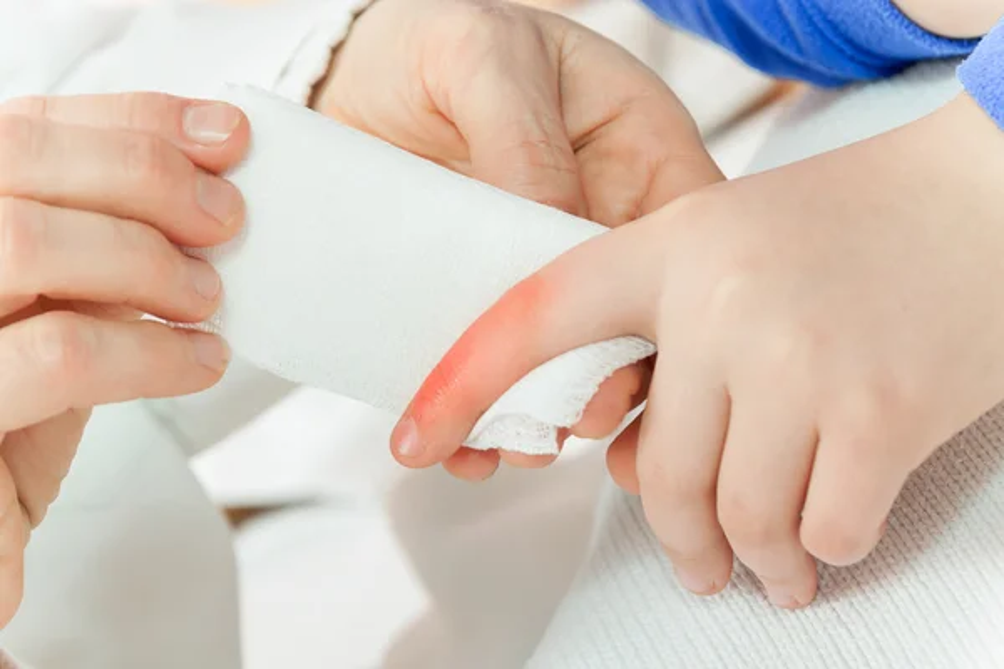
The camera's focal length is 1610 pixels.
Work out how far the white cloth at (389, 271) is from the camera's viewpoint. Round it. It's roughly 32 centimeters from the lens.
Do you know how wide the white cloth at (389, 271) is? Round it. That'd be about 5 centimeters.
